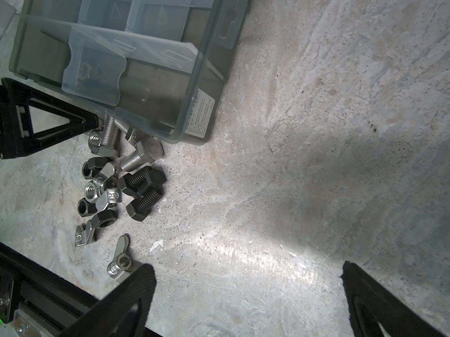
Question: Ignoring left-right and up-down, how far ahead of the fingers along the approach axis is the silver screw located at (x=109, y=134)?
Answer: 15.6 centimetres

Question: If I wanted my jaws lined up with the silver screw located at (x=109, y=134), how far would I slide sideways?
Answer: Left: 15.8 centimetres

